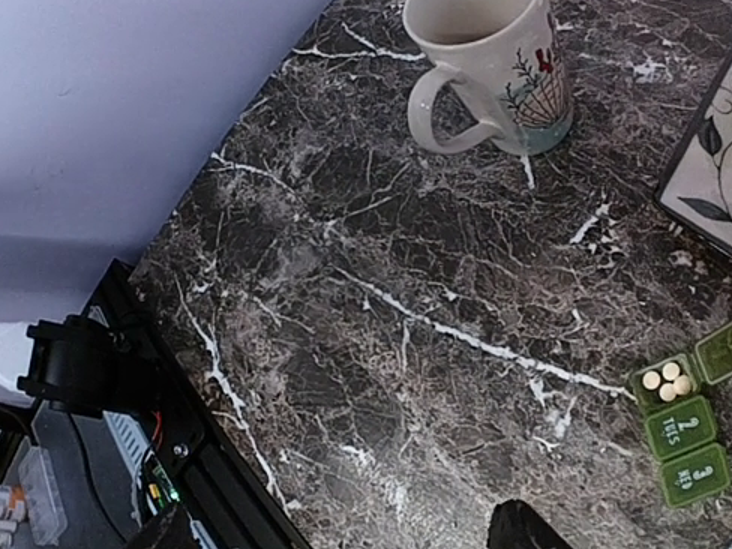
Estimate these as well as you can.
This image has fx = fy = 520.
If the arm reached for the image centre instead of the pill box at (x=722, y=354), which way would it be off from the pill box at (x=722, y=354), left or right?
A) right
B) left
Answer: B)
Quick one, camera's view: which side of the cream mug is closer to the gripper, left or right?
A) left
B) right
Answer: A)
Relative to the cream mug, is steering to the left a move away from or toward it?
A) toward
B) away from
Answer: B)
